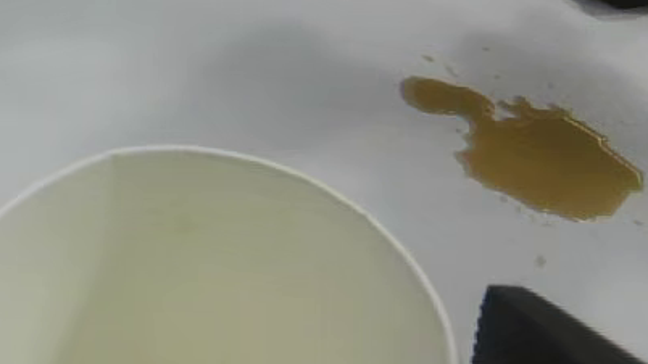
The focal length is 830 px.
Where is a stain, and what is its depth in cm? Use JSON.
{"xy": [544, 157], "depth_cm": 29.1}
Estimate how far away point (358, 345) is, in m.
0.137
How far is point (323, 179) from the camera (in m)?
0.269
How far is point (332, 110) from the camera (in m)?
0.299
